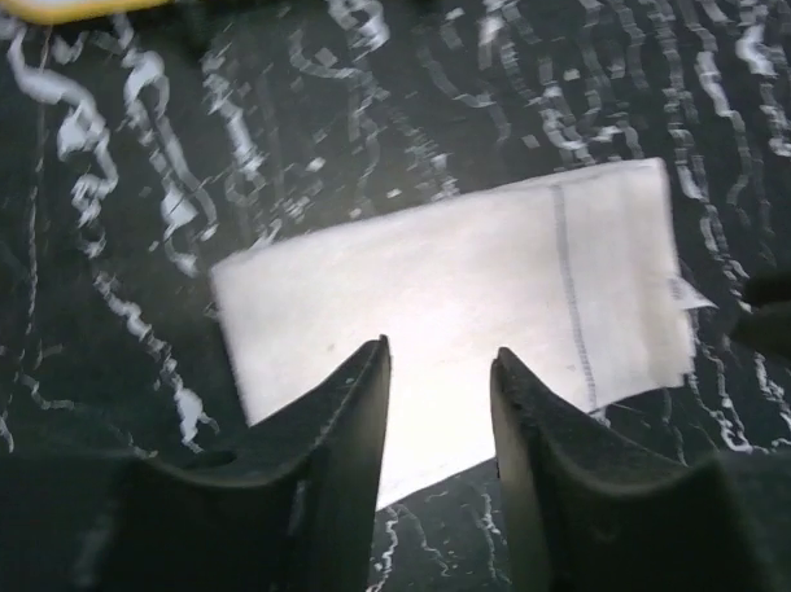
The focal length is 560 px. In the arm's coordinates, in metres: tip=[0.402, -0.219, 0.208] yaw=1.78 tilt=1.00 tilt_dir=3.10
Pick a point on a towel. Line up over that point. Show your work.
Towel: at (525, 267)
Where the gripper would land: (328, 341)
Offset right in the image ≈ 0.121 m
Offset up in the image ≈ 0.046 m
Image right, in the arm's axes = (cos(yaw), sin(yaw)) = (cos(1.78), sin(1.78)) = (-0.208, 0.978)
Image up, in the arm's axes = (-sin(yaw), cos(yaw)) = (-0.978, -0.208)
Move = offset right × image right + offset up × image up = 0.121 × (-0.208, 0.978) + 0.046 × (-0.978, -0.208) = (-0.070, 0.109) m
New position = tip + move = (0.402, -0.219) + (-0.070, 0.109) = (0.332, -0.110) m
Distance to move = √((-0.070)² + 0.109²) = 0.130 m
Lined up before moving (within 0.02 m)? 0.130 ≥ 0.02, so no
